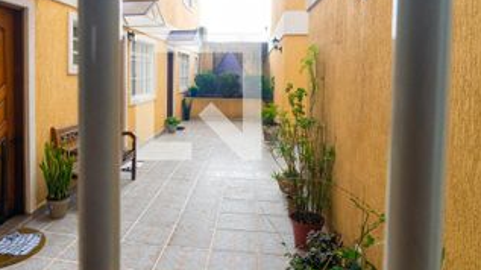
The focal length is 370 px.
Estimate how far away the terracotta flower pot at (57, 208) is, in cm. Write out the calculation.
Edge pixels: (47, 205), (69, 205)
Real size: about 24.3 cm
Size in the image = 69 - 47 = 22 px
Depth = focal length * real size / size in the image = 370 * 24.3 / 22 = 408.7 cm
